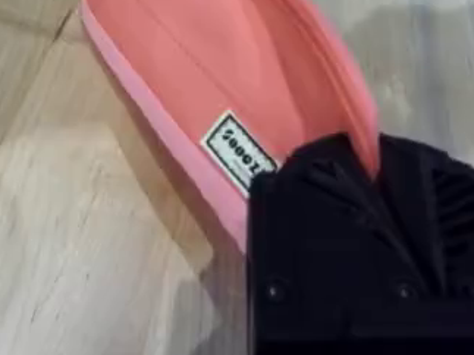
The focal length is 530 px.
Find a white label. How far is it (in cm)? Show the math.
Position in the image: (234, 148)
Edge pixels: (220, 167), (253, 138)
Apparent span = √((253 - 220)² + (167 - 138)²) = 44 px
Actual span ≈ 1.7 cm
Depth = focal length × actual span / apparent span = 530 × 1.7 / 44 = 20.5 cm
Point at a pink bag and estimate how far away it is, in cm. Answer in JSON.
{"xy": [228, 57], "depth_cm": 20.9}
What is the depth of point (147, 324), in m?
0.23
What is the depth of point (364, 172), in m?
0.17
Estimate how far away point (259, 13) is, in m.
0.21
